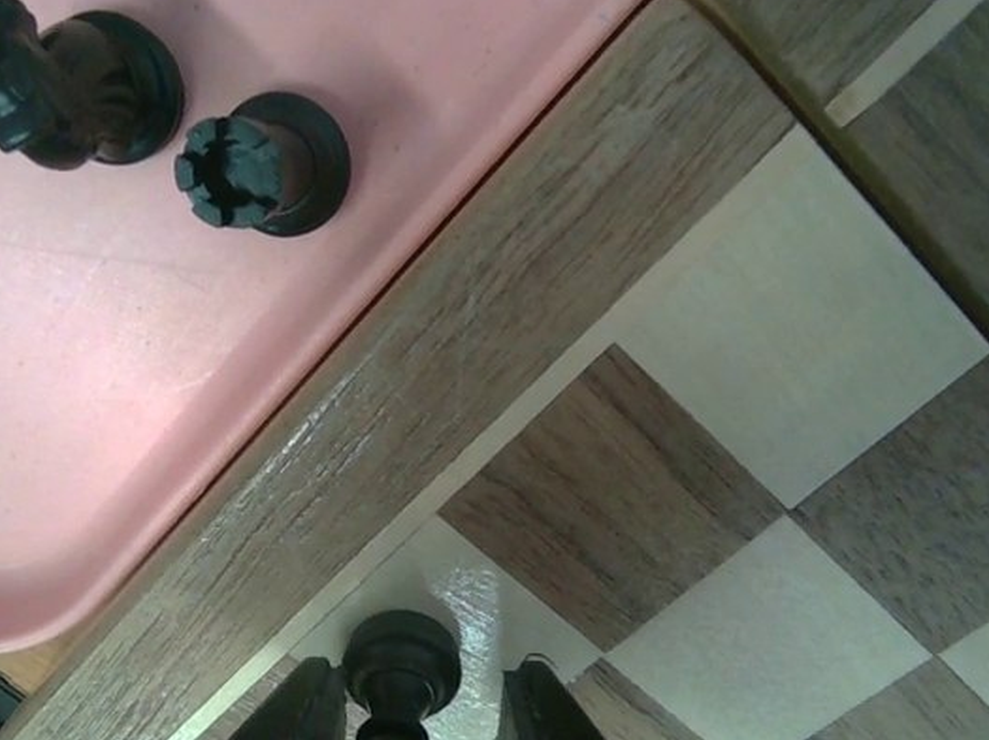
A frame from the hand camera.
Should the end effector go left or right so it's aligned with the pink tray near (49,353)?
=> left
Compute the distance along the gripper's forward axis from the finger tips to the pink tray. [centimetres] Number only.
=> 3.2
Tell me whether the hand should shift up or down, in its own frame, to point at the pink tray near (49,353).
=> up
